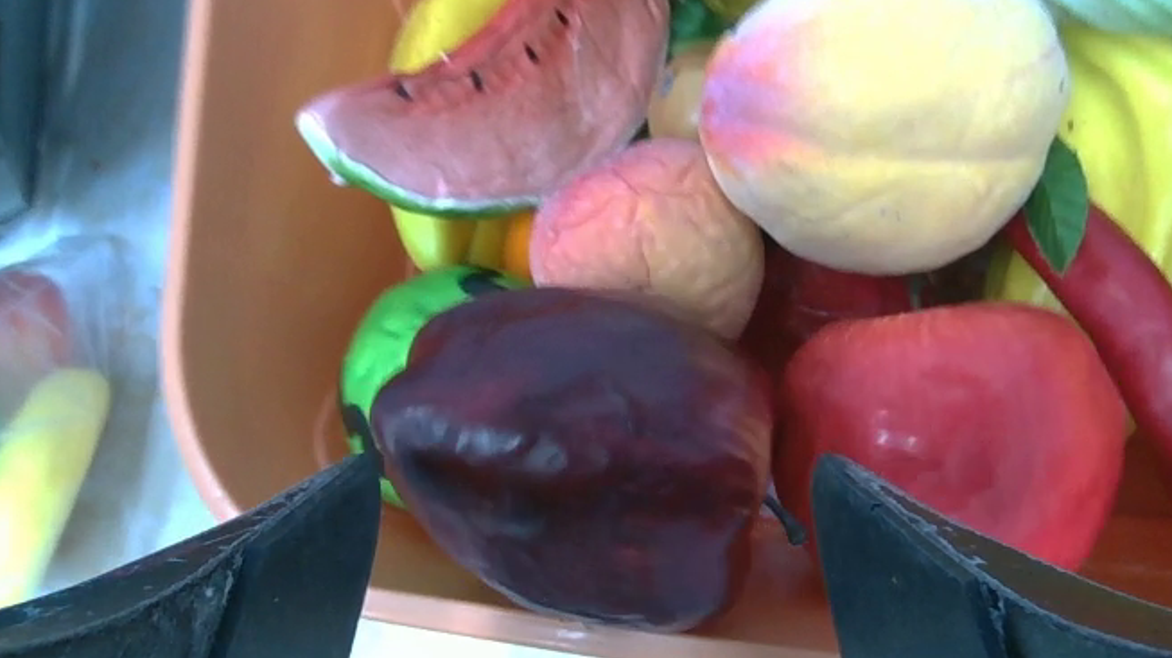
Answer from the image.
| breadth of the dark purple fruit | 7.7cm |
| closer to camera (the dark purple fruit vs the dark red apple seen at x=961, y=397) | the dark purple fruit |
